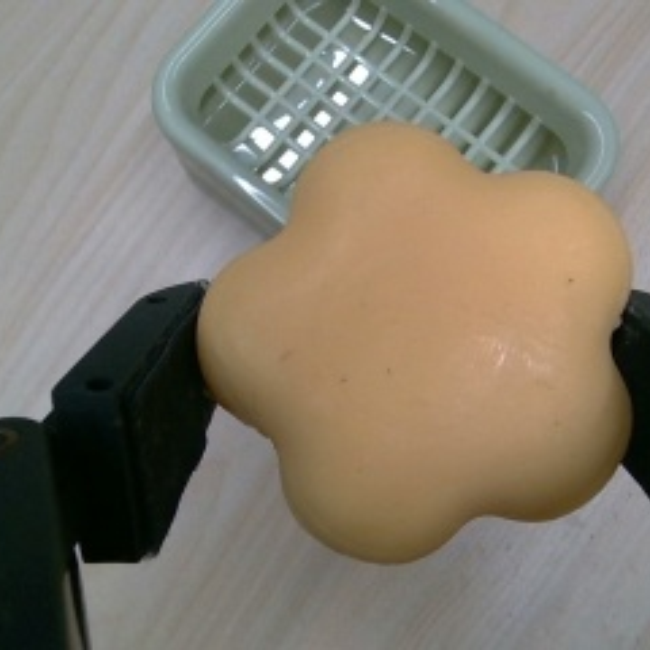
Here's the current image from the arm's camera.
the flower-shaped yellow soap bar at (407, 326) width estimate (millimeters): 57
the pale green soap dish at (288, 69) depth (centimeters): 18.5
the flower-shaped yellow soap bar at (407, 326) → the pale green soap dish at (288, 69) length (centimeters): 13.7
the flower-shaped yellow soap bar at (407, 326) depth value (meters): 0.079
